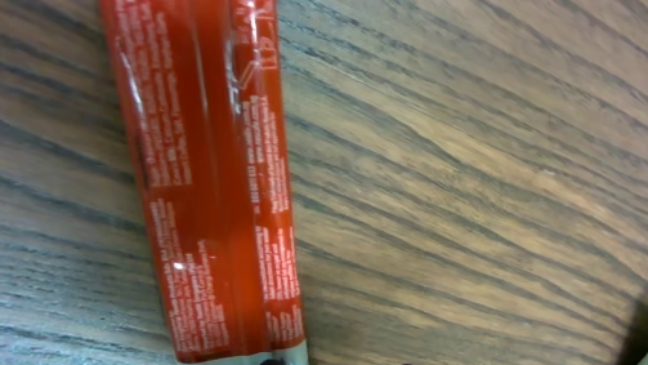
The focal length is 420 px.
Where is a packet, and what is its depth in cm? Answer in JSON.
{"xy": [193, 49], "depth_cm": 7.4}
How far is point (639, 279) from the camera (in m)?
0.16
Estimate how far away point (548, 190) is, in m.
0.12
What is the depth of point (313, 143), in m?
0.10
